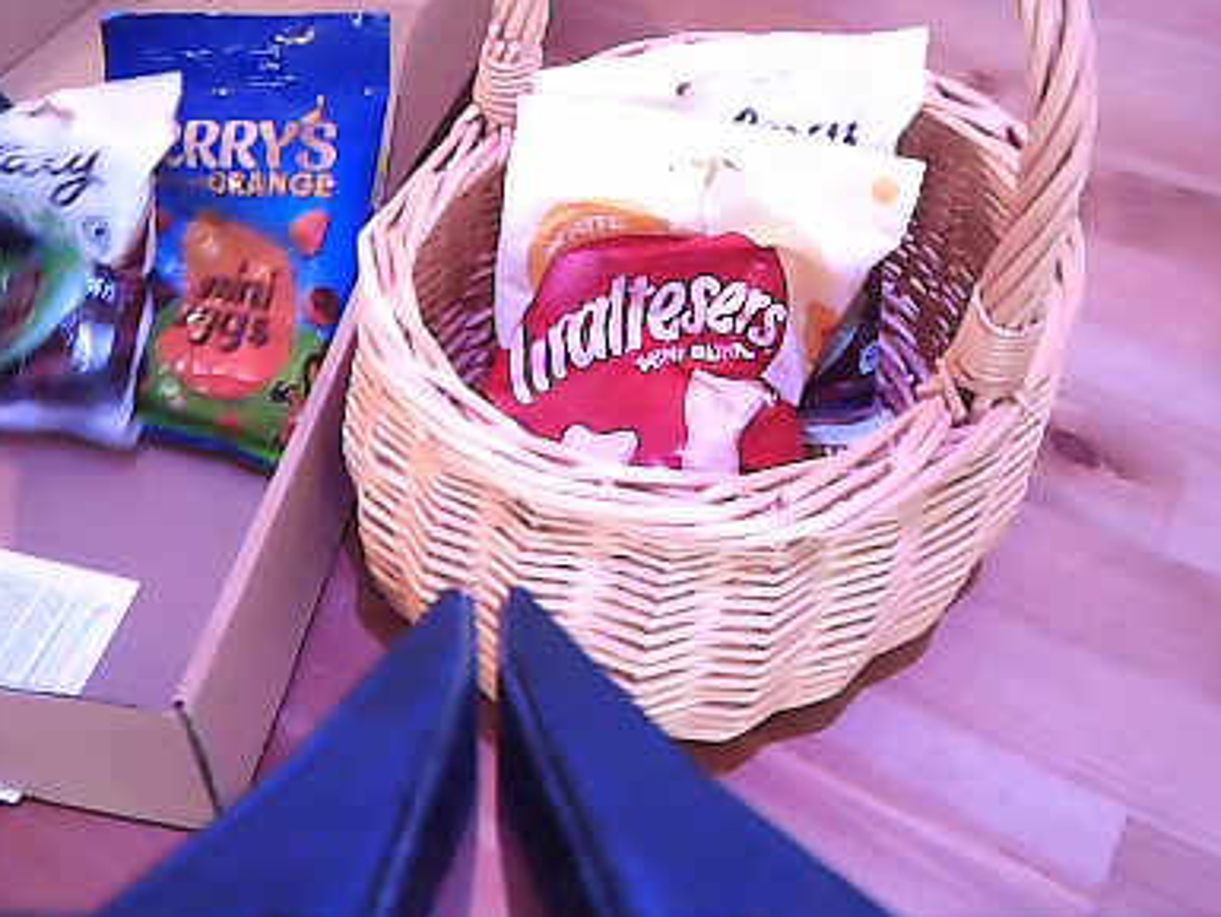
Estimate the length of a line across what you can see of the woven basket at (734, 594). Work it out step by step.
Physical span ≈ 18.2 cm
Edges: (478, 104), (1059, 365)
Span in pixels = √((1059 - 478)² + (365 - 104)²) = 637 px
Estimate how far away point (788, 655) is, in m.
0.372
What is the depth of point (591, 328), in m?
0.434
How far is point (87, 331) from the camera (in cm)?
48.5
